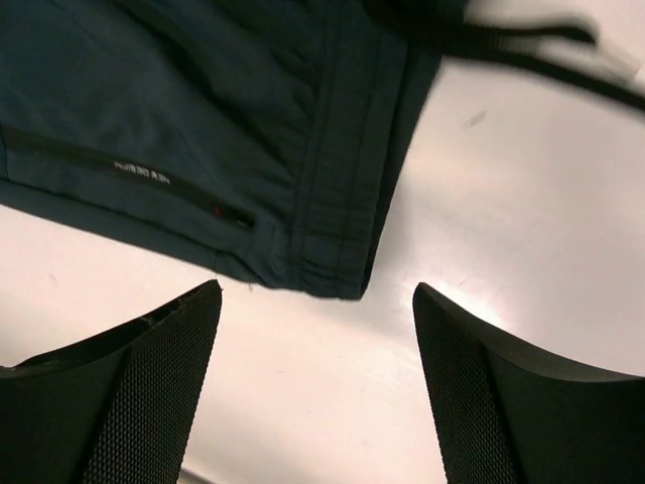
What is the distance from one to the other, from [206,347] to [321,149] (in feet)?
0.345

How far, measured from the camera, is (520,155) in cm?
19.4

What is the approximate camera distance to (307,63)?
0.607 ft

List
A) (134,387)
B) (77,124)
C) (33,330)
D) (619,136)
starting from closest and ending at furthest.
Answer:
(134,387)
(619,136)
(77,124)
(33,330)

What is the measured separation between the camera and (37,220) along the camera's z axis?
0.858ft

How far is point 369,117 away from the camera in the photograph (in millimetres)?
186

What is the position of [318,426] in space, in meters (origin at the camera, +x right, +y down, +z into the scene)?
(-0.009, 0.136, 0.286)

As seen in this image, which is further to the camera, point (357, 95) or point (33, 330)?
point (33, 330)

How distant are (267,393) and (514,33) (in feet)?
0.861

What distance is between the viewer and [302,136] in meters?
0.192

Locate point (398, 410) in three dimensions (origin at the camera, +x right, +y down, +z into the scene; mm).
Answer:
(46, 117, 268)

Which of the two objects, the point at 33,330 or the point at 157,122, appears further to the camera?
the point at 33,330

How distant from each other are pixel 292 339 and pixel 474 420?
18.7cm

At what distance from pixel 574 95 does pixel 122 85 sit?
22.3cm

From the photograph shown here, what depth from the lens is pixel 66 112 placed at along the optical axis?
0.219 metres

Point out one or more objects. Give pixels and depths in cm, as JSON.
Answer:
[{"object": "black drawstring", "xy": [544, 67], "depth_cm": 17.7}, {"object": "shorts", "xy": [201, 122], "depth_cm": 19.0}]

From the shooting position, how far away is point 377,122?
7.34 inches

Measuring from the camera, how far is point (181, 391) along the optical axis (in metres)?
0.112
